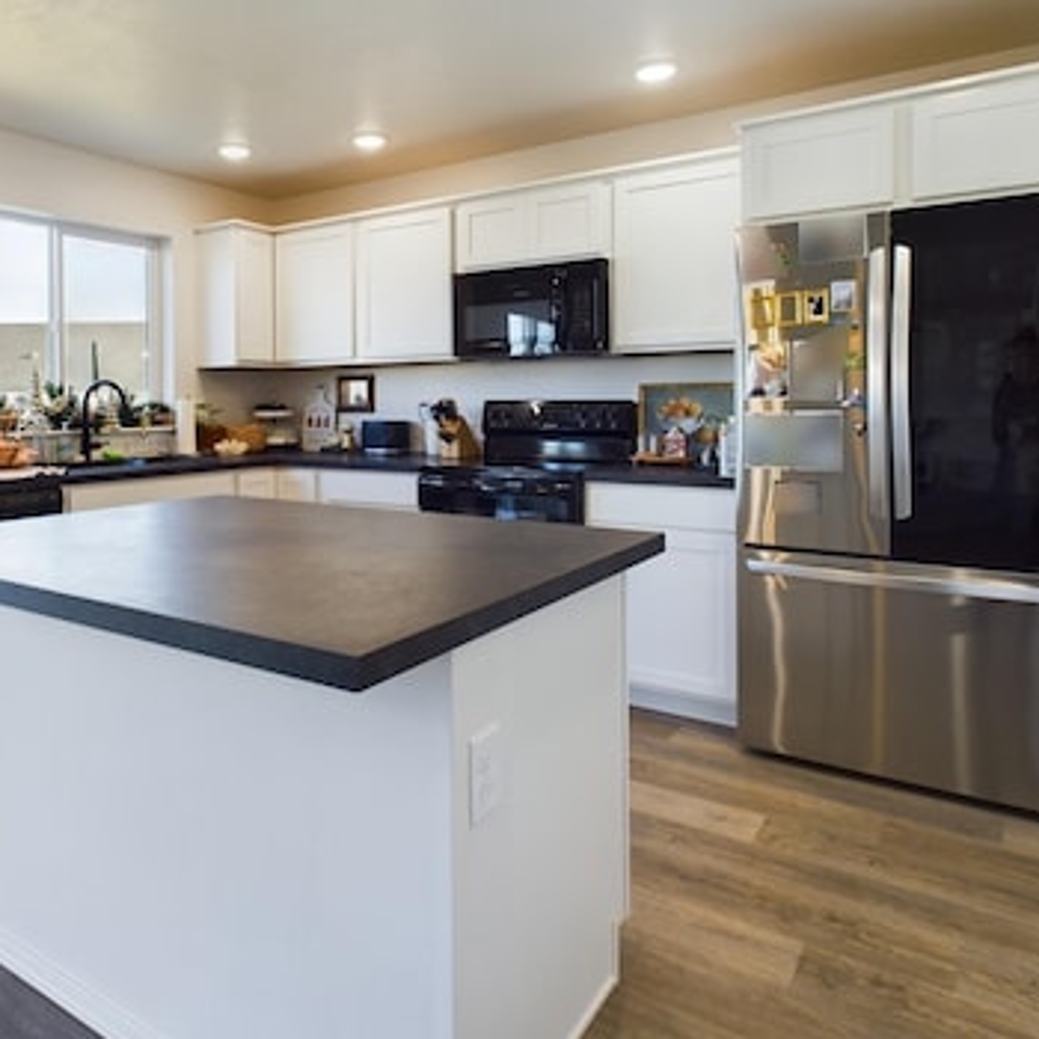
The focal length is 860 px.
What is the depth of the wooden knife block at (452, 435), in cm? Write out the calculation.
Edge pixels: (446, 398), (465, 465)
Real size: about 35.1 cm
Apparent size = sqrt((465 - 446)^2 + (465 - 398)^2) = 70 px
Depth = focal length * real size / apparent size = 860 * 35.1 / 70 = 431.2 cm
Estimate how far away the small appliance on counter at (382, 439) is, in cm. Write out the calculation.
Edge pixels: (357, 436), (414, 436)
Real size: about 30.3 cm
Apparent size = 414 - 357 = 57 px
Depth = focal length * real size / apparent size = 860 * 30.3 / 57 = 457.2 cm
